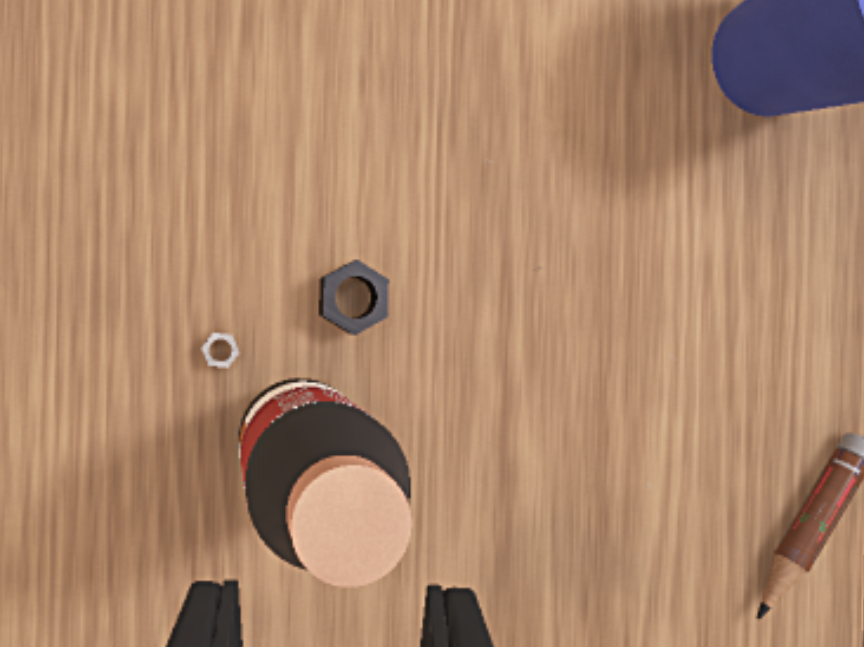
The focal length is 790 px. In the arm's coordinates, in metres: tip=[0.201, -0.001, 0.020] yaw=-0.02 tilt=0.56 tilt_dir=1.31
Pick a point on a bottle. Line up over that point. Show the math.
Bottle: at (336, 487)
Where the gripper would land: (293, 511)
Error right in the image ≈ 0.010 m
Error up in the image ≈ 0.005 m
Image right, in the arm's axes = (cos(yaw), sin(yaw)) = (cos(-0.02), sin(-0.02)) = (1.000, -0.020)
Image up, in the arm's axes = (-sin(yaw), cos(yaw)) = (0.020, 1.000)
Move = error right × image right + error up × image up = 0.010 × (1.000, -0.020) + 0.005 × (0.020, 1.000) = (0.010, 0.005) m
New position = tip + move = (0.201, -0.001) + (0.010, 0.005) = (0.211, 0.004) m
Distance to move = √(0.010² + 0.005²) = 0.011 m
Lined up before moving (within 0.02 m)? 0.011 < 0.02, so yes
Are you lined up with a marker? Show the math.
Marker: at (817, 515)
Where the gripper would land: (293, 511)
Error right in the image ≈ 0.237 m
Error up in the image ≈ -0.035 m
Image right, in the arm's axes = (cos(yaw), sin(yaw)) = (cos(-0.02), sin(-0.02)) = (1.000, -0.020)
Image up, in the arm's axes = (-sin(yaw), cos(yaw)) = (0.020, 1.000)
Move = error right × image right + error up × image up = 0.237 × (1.000, -0.020) + (-0.035) × (0.020, 1.000) = (0.236, -0.040) m
New position = tip + move = (0.201, -0.001) + (0.236, -0.040) = (0.437, -0.041) m
Distance to move = √(0.236² + (-0.040)²) = 0.239 m
Lined up (within 0.02 m)? 0.239 ≥ 0.02, so no
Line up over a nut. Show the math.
Nut: at (213, 338)
Where the gripper would land: (293, 511)
Error right in the image ≈ -0.021 m
Error up in the image ≈ 0.036 m
Image right, in the arm's axes = (cos(yaw), sin(yaw)) = (cos(-0.02), sin(-0.02)) = (1.000, -0.020)
Image up, in the arm's axes = (-sin(yaw), cos(yaw)) = (0.020, 1.000)
Move = error right × image right + error up × image up = -0.021 × (1.000, -0.020) + 0.036 × (0.020, 1.000) = (-0.020, 0.036) m
New position = tip + move = (0.201, -0.001) + (-0.020, 0.036) = (0.181, 0.035) m
Distance to move = √((-0.020)² + 0.036²) = 0.041 m
Lined up before moving (within 0.02 m)? 0.041 ≥ 0.02, so no
